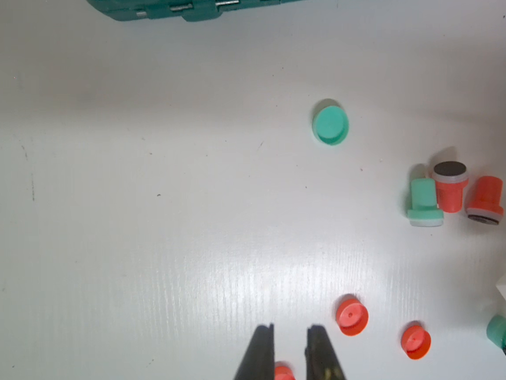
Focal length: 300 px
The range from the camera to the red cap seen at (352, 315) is 245 mm.
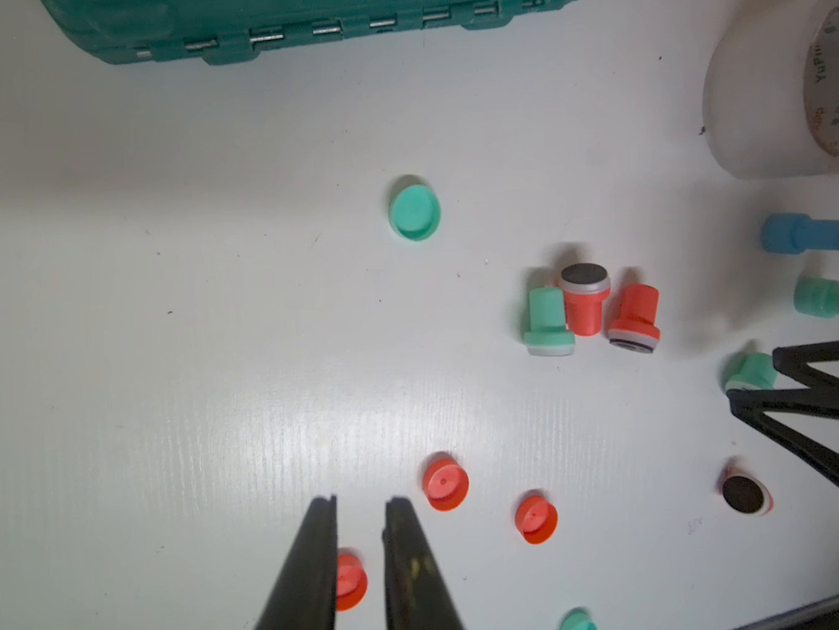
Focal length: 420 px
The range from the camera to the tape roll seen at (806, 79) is 221 mm.
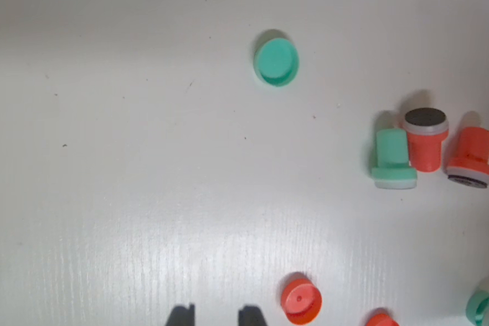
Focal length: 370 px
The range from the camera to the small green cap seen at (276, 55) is 221 mm.
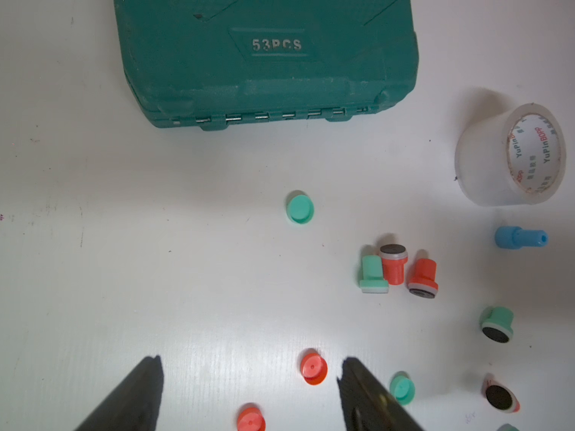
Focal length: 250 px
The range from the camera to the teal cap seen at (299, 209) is 250 mm.
